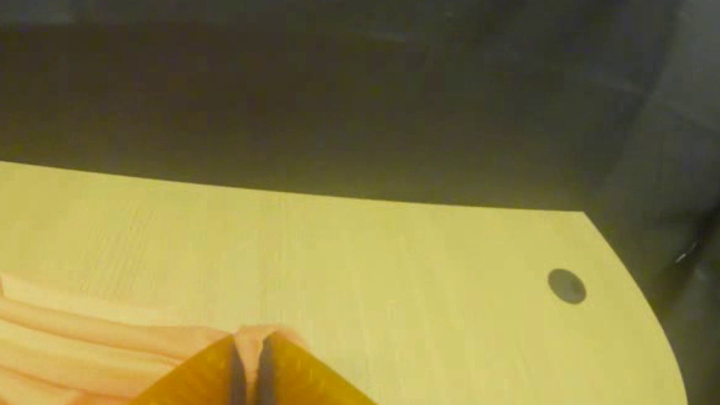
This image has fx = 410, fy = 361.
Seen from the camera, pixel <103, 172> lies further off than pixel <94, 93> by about 5.5 cm.
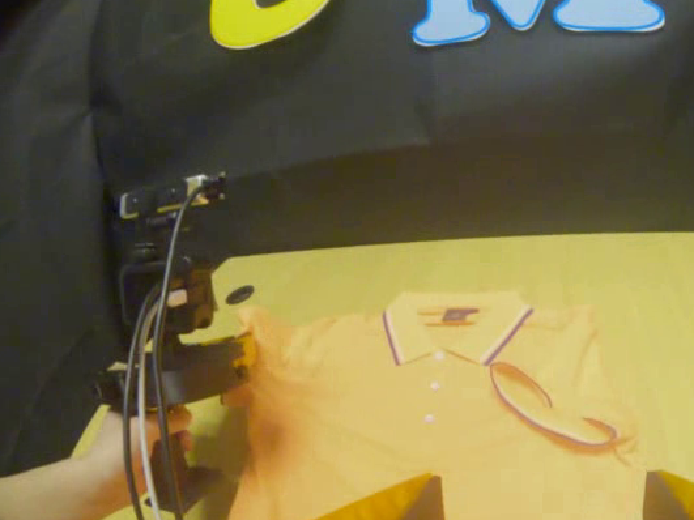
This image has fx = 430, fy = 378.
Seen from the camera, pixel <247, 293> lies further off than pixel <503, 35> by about 21.2 cm.
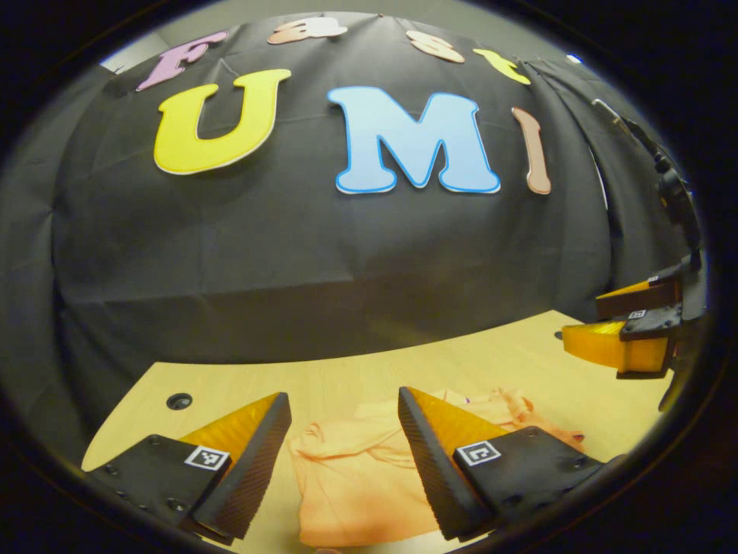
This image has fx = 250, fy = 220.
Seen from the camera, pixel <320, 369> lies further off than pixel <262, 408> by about 35.4 cm.
